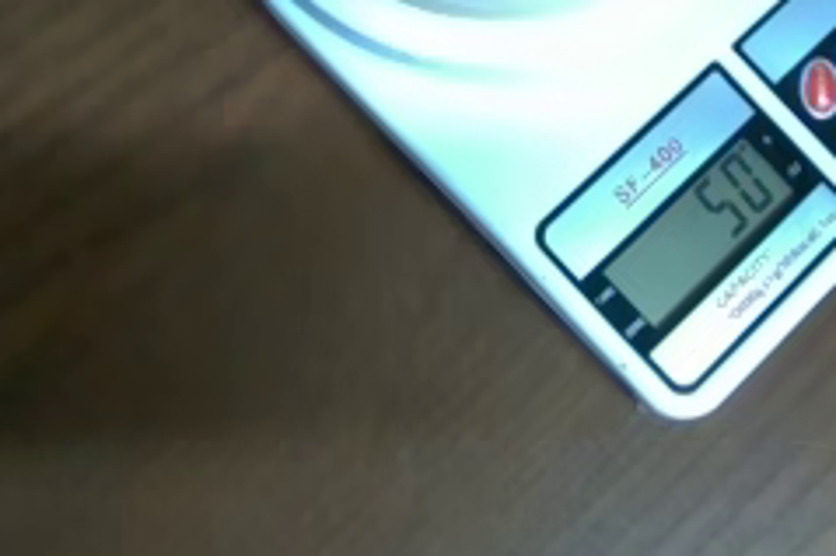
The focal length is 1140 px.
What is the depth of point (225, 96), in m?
0.308
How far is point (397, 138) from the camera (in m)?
0.285
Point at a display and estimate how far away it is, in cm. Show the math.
Position in the image: (725, 208)
Endpoints: (630, 299), (772, 164)
Size in pixels = sqrt((772 - 630)**2 + (299 - 164)**2) = 196 px
True size ~ 5.1 cm
Distance = focal length * true size / size in pixels = 1140 * 5.1 / 196 = 29.7 cm
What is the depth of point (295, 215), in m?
0.299
